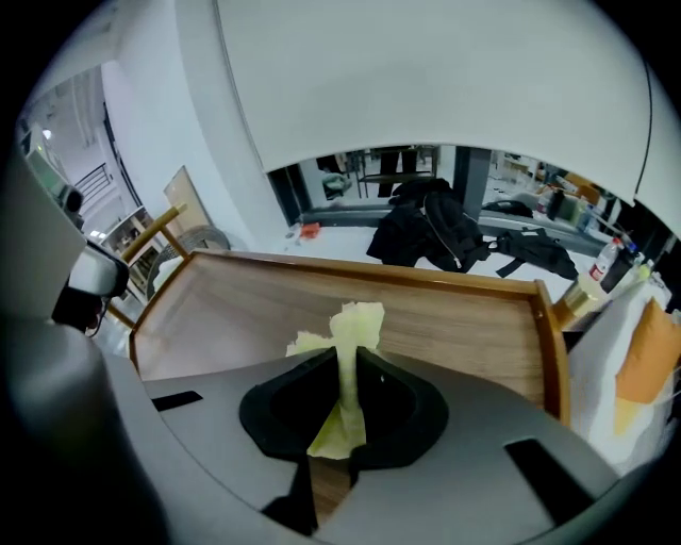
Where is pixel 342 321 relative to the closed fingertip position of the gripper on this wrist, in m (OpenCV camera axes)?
(0.003, -0.012, 0.019)

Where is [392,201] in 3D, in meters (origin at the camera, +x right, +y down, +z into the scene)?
(0.262, -0.405, 0.889)

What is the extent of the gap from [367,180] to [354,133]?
1054 millimetres

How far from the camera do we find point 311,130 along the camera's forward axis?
0.472 meters

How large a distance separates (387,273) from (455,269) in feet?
1.521

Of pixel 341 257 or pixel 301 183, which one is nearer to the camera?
pixel 341 257

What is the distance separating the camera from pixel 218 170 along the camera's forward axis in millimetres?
483

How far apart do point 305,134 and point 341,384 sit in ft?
2.371

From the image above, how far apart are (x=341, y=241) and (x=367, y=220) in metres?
0.169

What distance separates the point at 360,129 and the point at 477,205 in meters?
0.497

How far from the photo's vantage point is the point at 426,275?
0.128 metres

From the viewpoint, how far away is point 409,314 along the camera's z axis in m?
0.123

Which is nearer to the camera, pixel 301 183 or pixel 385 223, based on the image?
pixel 385 223

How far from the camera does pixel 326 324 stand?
135mm

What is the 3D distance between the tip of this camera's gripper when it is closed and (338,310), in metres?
0.039

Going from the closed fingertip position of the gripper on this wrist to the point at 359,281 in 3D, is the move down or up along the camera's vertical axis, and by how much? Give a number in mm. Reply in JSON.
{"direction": "up", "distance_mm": 42}

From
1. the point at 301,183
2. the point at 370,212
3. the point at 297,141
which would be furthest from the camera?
the point at 301,183

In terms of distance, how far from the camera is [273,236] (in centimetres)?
82.7

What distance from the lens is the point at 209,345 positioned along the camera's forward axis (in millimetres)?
144

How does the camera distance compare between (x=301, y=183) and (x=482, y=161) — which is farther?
(x=301, y=183)

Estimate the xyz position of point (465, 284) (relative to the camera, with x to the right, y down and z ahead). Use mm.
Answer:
(96, 12, 114)

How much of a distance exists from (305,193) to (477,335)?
110.5 centimetres

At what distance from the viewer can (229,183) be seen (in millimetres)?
540

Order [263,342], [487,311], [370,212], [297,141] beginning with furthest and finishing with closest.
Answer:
[370,212] > [297,141] > [263,342] > [487,311]

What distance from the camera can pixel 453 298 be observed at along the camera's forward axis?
12.0cm

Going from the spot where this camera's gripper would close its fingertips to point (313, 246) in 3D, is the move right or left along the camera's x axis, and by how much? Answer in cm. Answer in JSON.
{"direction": "left", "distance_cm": 15.6}

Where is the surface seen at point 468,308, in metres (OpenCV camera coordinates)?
(0.098, 0.030, 0.111)
